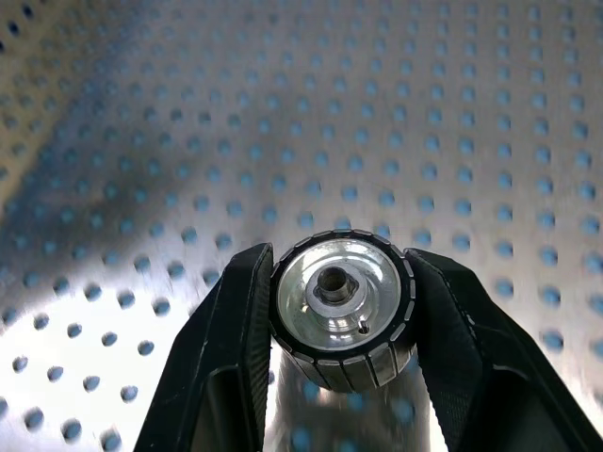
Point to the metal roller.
<341, 305>
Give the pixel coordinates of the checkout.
I don't see any checkout in this image.
